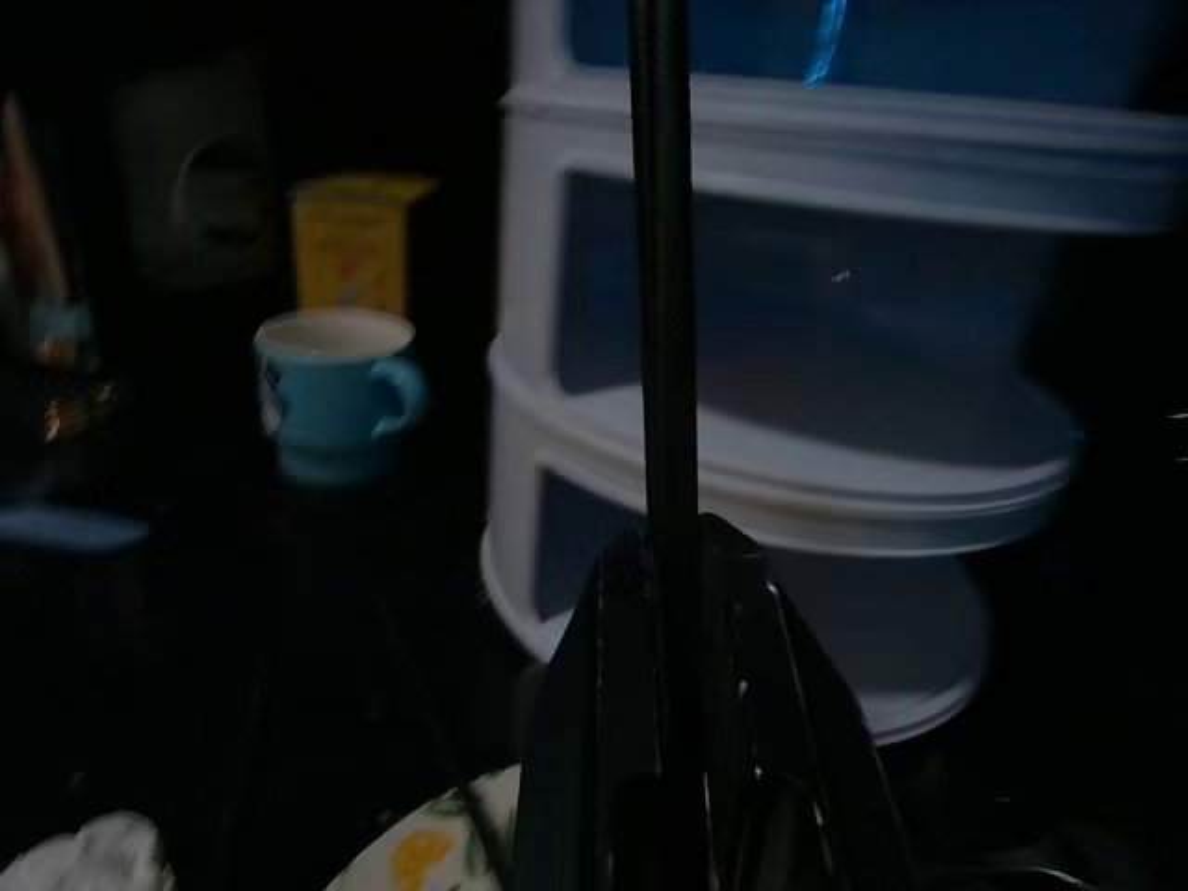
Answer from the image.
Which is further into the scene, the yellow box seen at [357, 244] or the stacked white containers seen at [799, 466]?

The yellow box

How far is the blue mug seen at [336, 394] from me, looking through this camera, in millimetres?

About 402 millimeters

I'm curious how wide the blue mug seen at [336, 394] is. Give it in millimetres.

About 89 millimeters

